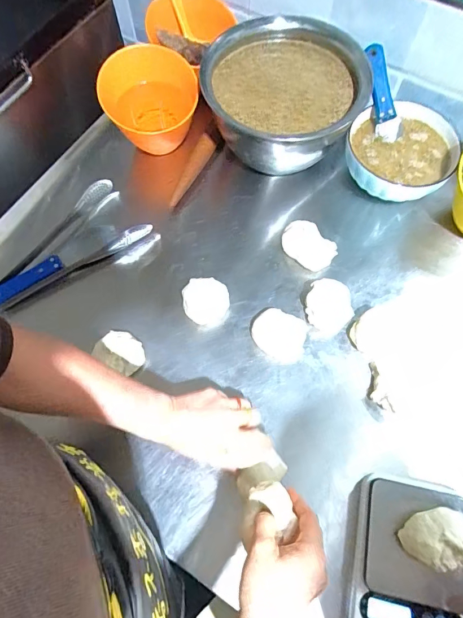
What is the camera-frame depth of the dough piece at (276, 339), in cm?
57.0
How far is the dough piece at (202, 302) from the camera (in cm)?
58.5
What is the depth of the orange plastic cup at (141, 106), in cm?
65.2
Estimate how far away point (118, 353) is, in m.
0.528
